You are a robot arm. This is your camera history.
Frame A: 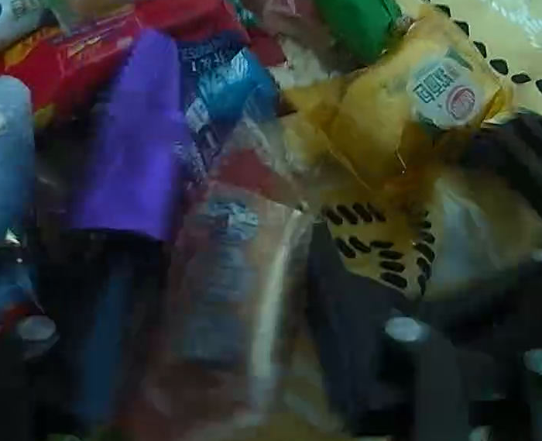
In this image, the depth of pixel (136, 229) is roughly 0.093 meters.
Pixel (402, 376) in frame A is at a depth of 0.081 meters.
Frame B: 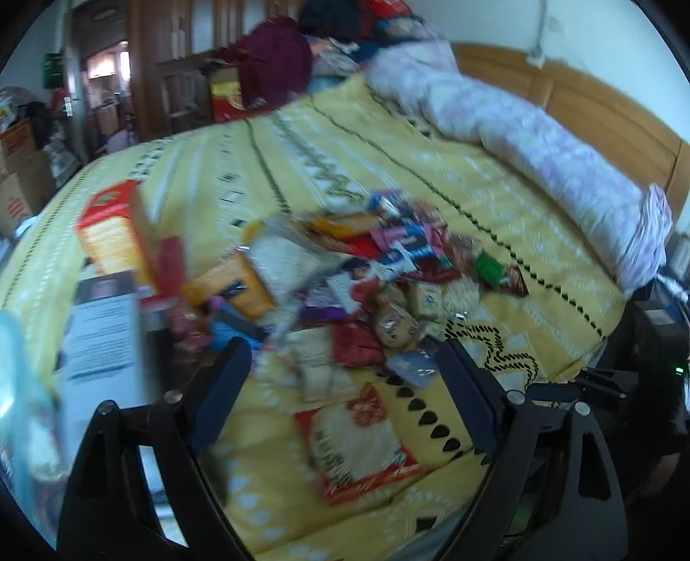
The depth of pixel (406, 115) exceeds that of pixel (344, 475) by 0.713 meters.
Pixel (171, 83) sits 1.170 meters from the camera.
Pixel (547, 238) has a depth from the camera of 0.433 meters.
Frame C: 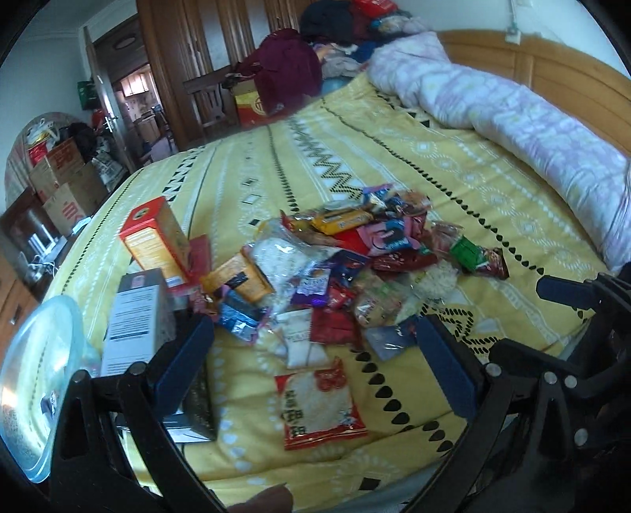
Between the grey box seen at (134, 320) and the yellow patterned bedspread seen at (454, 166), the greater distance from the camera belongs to the yellow patterned bedspread.
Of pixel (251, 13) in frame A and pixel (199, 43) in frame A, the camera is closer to pixel (199, 43) in frame A.
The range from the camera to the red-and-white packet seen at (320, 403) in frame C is 0.212 meters.
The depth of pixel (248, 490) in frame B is 0.157 meters.
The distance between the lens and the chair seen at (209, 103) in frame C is 1.557 meters.
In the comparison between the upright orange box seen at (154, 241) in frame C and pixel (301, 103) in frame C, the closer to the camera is the upright orange box seen at (154, 241) in frame C.
